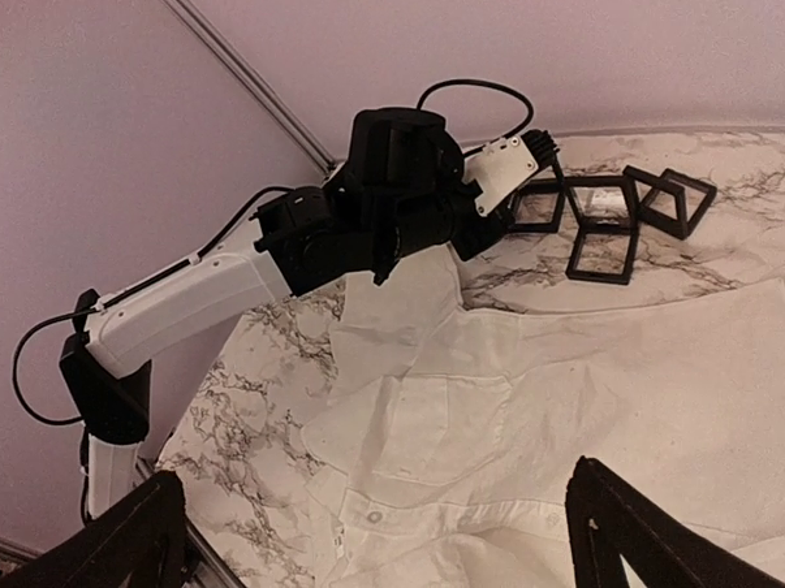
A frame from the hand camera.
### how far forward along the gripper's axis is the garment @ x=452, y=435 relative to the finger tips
In the gripper's forward direction, the gap from the tips to the garment @ x=452, y=435 measures 212 millimetres.

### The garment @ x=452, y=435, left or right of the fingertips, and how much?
Lining my fingers up with the garment @ x=452, y=435 takes a sideways move of 74 millimetres right.

